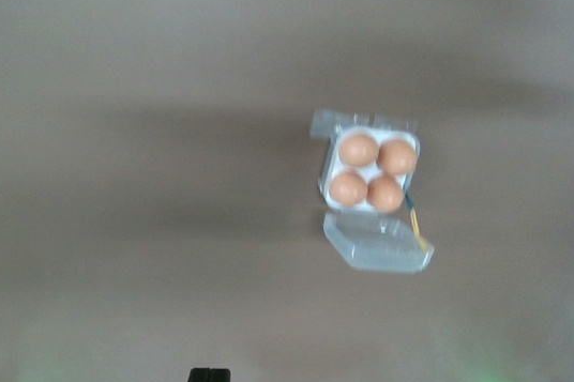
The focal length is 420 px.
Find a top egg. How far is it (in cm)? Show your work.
Pixel: (358, 151)
Opposite edges: (340, 150), (378, 150)
Size in the image = 378 - 340 = 38 px
Real size ~ 4.3 cm
Distance from the camera = focal length * real size / size in the image = 420 * 4.3 / 38 = 47.5 cm
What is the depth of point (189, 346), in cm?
61.2
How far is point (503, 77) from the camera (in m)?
0.480
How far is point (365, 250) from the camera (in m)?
0.423
